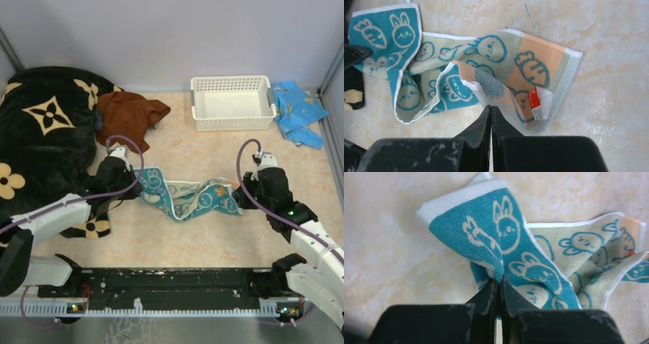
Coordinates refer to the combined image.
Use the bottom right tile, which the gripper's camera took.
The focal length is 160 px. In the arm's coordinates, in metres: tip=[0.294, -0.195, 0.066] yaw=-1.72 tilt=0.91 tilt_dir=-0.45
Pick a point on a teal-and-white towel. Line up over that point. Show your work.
Teal-and-white towel: at (505, 243)
Where the gripper would land: (484, 272)
Error right in the image ≈ 0.024 m
Error up in the image ≈ 0.037 m
Image right, in the arm's axes = (cos(yaw), sin(yaw)) = (cos(-1.72), sin(-1.72)) = (-0.149, -0.989)
Image up, in the arm's axes = (-sin(yaw), cos(yaw)) = (0.989, -0.149)
Move = error right × image right + error up × image up = 0.024 × (-0.149, -0.989) + 0.037 × (0.989, -0.149) = (0.033, -0.029) m
Goal = tip + move = (0.294, -0.195) + (0.033, -0.029) = (0.327, -0.224) m
Distance to move = √(0.033² + (-0.029)²) = 0.044 m
Lined up before moving (within 0.02 m)? 0.044 ≥ 0.02, so no
